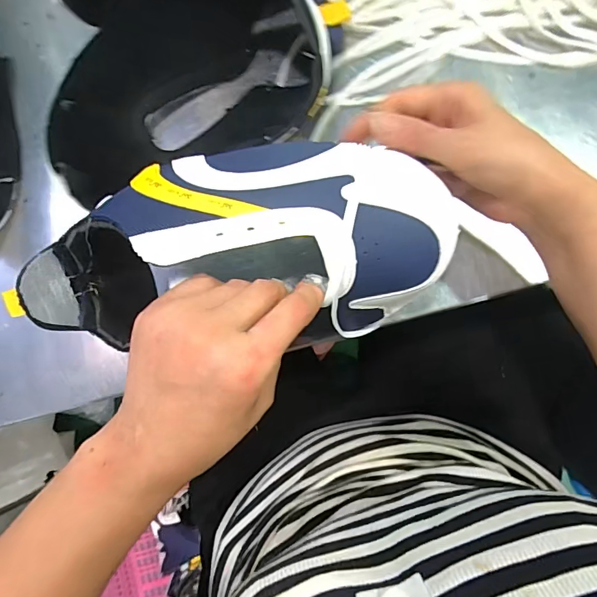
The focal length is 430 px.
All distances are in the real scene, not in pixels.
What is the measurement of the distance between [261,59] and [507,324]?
367 mm

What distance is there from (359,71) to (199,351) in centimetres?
28.8

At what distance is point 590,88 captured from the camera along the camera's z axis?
1.193ft

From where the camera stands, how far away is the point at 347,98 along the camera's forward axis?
363mm

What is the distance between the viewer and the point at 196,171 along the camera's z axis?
266mm

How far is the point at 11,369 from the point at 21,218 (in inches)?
5.15

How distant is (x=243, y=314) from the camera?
0.215 m

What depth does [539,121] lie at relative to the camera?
37.0 centimetres

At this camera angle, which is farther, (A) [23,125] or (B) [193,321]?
(A) [23,125]

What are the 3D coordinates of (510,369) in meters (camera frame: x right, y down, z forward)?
(0.230, 0.077, 0.467)

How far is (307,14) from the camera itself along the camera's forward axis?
11.29 inches

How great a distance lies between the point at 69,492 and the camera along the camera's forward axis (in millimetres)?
211

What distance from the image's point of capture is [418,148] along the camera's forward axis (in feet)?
0.834

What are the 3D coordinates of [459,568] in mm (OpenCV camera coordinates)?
(62, 104, 166)

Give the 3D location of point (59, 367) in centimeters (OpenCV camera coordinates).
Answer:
(-20.5, 5.9, 36.9)

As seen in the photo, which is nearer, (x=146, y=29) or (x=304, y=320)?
(x=304, y=320)

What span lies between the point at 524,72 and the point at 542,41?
0.105 ft

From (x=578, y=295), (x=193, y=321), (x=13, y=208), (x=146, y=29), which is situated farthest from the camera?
(x=13, y=208)

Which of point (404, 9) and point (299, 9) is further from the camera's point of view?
point (404, 9)

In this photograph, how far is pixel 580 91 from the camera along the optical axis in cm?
36.5

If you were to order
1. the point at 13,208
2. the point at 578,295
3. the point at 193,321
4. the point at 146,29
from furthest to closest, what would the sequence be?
1. the point at 13,208
2. the point at 146,29
3. the point at 578,295
4. the point at 193,321

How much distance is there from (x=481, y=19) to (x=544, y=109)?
3.64 inches

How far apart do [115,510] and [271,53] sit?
1.213 feet
